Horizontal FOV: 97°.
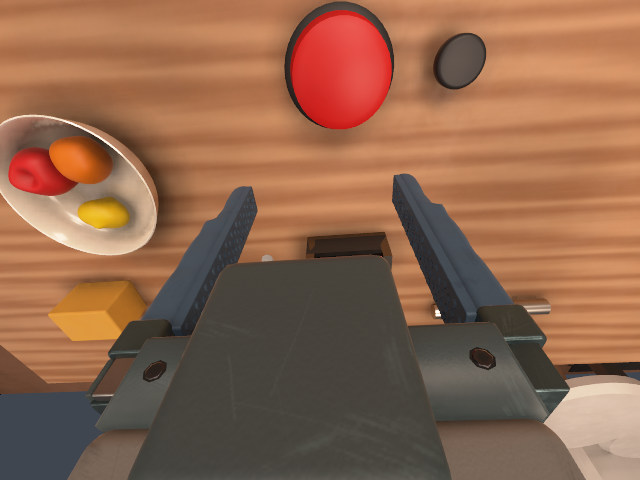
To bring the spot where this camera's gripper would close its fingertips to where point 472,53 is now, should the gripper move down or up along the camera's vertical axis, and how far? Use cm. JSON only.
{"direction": "up", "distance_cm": 13.8}

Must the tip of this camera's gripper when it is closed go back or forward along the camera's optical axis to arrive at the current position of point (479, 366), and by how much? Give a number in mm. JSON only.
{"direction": "back", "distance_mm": 112}

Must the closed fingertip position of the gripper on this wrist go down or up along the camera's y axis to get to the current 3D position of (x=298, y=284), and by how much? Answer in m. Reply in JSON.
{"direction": "down", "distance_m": 0.035}

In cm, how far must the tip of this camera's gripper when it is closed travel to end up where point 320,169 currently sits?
19.0

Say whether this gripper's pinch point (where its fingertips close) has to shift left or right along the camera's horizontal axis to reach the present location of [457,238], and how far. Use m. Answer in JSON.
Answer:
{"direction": "right", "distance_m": 0.049}

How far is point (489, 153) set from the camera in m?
0.333

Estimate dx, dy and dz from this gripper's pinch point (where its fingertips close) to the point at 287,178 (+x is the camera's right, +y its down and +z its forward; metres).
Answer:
(-0.043, -0.050, 0.188)

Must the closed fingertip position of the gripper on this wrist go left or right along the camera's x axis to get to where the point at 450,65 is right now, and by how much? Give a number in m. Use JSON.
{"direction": "right", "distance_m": 0.117}

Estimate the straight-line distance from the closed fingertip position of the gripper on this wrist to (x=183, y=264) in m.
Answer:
0.088

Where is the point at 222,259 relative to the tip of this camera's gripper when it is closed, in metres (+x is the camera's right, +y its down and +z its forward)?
(-0.041, 0.035, -0.053)

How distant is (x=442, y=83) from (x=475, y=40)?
3.9 centimetres

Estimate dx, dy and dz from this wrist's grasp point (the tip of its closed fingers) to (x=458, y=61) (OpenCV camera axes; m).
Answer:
(0.123, -0.133, 0.087)

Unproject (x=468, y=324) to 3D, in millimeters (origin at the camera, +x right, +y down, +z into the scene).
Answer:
(33, 19, 62)

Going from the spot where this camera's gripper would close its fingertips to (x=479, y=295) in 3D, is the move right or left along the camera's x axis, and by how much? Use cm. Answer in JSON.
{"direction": "right", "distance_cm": 4.4}

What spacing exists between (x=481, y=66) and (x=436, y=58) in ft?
0.134

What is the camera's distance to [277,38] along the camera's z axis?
10.70 inches

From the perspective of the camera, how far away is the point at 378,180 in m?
0.354

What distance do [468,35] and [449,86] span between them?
1.55 inches

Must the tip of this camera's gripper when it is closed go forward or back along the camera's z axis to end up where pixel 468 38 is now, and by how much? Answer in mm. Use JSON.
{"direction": "forward", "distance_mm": 78}

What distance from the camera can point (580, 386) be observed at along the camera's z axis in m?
1.213
